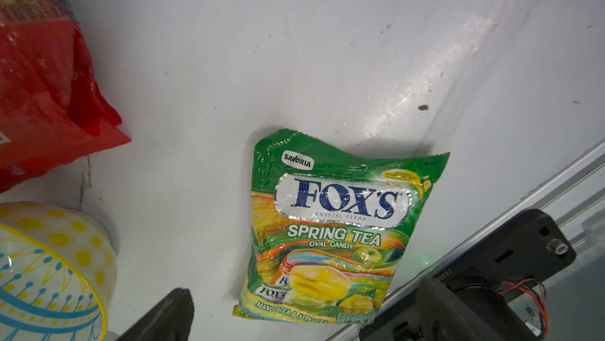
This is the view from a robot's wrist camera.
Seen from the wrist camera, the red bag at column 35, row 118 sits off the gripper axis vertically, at 61 mm up.
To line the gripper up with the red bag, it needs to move 113 mm left.
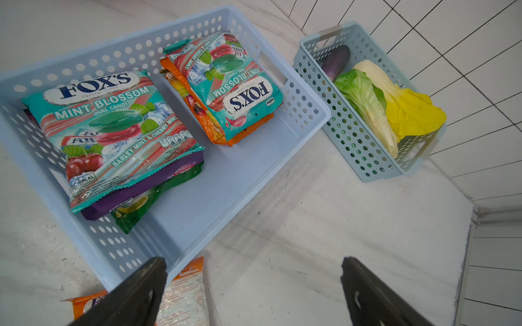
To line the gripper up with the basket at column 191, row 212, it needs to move 92 mm left.
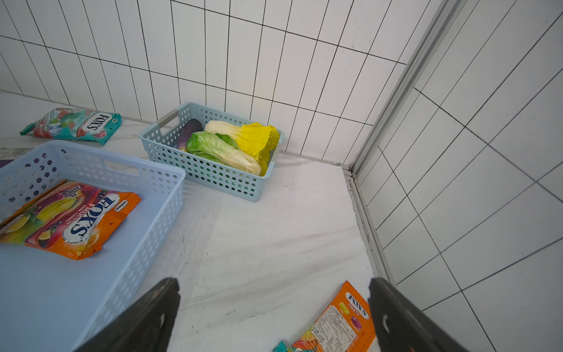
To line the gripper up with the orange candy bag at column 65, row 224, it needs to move 329 mm left.
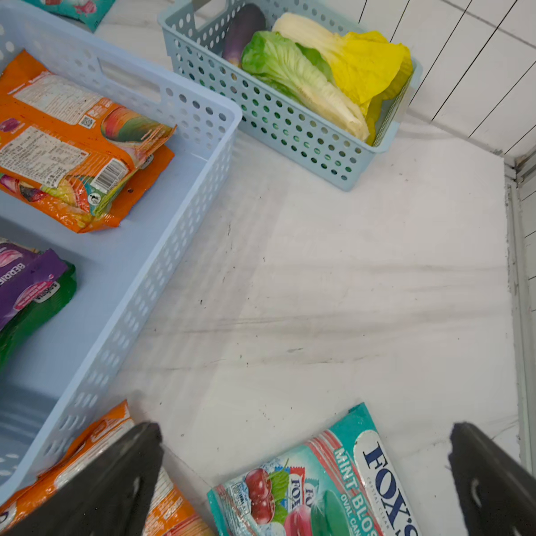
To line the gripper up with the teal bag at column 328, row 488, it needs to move 18 mm right.
